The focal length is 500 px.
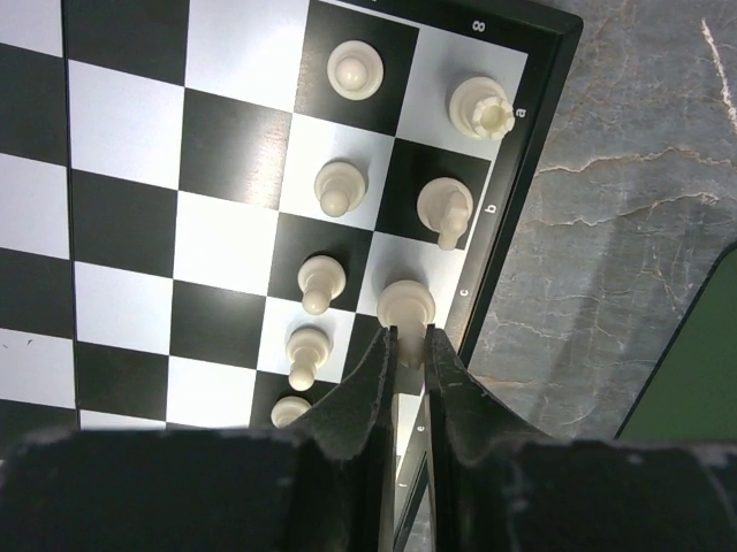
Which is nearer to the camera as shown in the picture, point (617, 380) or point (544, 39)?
point (544, 39)

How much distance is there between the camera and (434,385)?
0.098 m

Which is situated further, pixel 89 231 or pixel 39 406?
pixel 39 406

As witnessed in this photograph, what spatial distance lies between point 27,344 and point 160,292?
0.178 ft

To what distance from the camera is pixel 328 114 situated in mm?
153

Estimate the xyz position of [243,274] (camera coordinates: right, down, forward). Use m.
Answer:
(-0.042, -0.001, 0.175)

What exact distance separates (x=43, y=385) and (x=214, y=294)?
0.254ft

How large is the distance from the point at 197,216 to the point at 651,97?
158 mm

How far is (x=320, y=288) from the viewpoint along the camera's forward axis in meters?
0.161

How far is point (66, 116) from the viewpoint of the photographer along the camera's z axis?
6.12 inches

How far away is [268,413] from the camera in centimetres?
20.0

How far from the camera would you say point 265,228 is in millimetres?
168

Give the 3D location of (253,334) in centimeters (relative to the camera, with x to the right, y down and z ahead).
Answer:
(-4.1, 2.1, 18.5)

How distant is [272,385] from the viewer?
0.194 meters

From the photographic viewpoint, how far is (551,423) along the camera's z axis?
0.221m

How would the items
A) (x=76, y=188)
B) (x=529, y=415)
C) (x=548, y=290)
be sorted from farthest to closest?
(x=529, y=415) > (x=548, y=290) > (x=76, y=188)

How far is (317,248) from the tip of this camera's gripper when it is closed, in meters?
0.047

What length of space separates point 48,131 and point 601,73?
0.175 metres

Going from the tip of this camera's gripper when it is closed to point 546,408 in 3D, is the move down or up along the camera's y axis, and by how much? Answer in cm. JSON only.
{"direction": "down", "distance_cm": 4.1}

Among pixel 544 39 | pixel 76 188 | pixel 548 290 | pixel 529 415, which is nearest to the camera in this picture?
pixel 544 39

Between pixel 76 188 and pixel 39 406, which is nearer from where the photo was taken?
pixel 76 188

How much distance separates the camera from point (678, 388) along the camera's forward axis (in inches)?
7.42

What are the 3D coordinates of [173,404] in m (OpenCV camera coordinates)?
(-0.074, 0.049, 0.199)

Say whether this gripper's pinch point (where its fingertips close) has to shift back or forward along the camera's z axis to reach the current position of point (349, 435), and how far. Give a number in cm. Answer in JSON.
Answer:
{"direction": "back", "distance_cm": 7.4}

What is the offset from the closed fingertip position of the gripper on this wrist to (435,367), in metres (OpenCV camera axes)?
(0.001, 0.001, -0.042)

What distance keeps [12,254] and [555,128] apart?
18.7 centimetres

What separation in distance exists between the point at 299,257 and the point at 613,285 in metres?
0.123
